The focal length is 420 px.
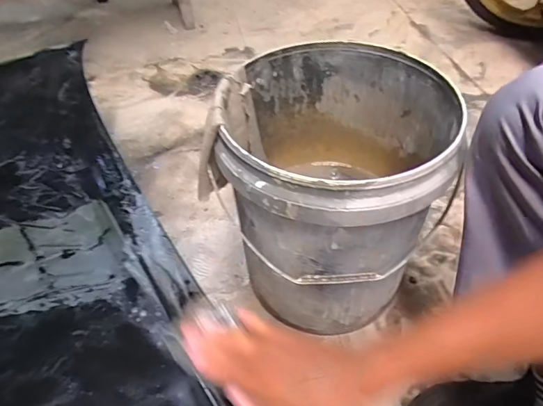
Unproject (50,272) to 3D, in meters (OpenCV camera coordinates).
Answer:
(-0.248, 0.079, 0.476)

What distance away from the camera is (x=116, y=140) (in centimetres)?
106.8

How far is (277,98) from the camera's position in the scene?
2.200 ft

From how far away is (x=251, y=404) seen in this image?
36.9 cm

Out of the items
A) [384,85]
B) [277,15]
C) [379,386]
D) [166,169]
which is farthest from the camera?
[277,15]

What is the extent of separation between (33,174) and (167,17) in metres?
1.176

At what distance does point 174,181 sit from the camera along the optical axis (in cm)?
97.1

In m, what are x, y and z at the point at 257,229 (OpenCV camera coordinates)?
(-0.018, 0.034, 0.553)

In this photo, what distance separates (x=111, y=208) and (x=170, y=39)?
1.070m

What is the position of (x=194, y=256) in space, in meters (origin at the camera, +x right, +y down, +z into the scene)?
(-0.148, 0.104, 0.817)

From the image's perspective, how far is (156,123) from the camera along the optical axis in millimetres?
1121

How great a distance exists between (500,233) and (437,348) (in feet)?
0.538

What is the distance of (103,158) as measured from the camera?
2.012 feet

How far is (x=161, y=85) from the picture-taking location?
125.8cm

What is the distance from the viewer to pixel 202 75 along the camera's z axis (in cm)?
128.2

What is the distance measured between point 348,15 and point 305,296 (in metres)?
1.269

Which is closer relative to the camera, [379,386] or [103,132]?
[379,386]

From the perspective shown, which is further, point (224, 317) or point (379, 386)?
point (224, 317)

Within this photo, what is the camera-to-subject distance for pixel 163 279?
466 mm

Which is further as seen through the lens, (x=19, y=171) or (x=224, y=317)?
(x=19, y=171)

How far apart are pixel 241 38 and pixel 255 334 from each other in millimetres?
1268

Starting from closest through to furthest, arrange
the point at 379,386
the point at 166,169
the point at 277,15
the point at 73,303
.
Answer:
1. the point at 379,386
2. the point at 73,303
3. the point at 166,169
4. the point at 277,15

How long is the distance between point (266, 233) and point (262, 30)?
3.826ft
